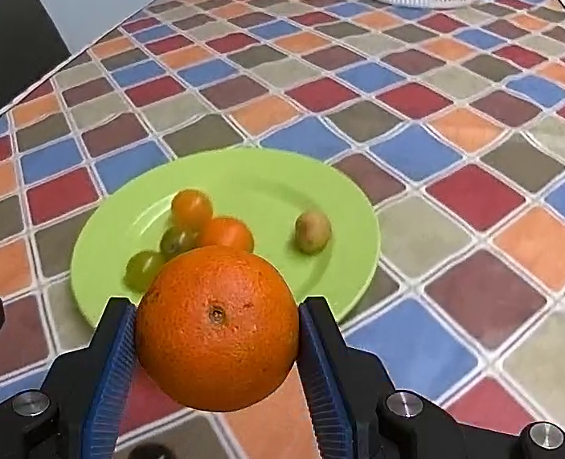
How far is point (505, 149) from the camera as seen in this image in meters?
0.428

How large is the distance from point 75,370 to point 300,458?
0.183 m

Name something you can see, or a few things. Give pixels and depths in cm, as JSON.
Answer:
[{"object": "pebbled orange", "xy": [217, 327], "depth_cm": 10.5}]

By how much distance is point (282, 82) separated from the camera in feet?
1.847

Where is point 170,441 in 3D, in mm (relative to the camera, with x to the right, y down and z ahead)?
(-57, 117, 248)

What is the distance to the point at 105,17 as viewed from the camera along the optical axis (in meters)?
1.487

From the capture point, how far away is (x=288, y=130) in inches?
18.85

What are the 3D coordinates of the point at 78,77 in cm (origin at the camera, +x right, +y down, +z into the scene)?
(-29.3, -21.7, 64.8)

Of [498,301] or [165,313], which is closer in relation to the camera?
[165,313]

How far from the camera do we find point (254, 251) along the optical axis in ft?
1.149

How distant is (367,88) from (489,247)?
0.268 metres

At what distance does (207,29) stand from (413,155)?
18.48 inches

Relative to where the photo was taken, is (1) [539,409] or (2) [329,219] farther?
(2) [329,219]

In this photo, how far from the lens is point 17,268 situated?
354 millimetres

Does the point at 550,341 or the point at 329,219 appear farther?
the point at 329,219

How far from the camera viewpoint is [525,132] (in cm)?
44.7

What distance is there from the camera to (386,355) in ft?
0.927
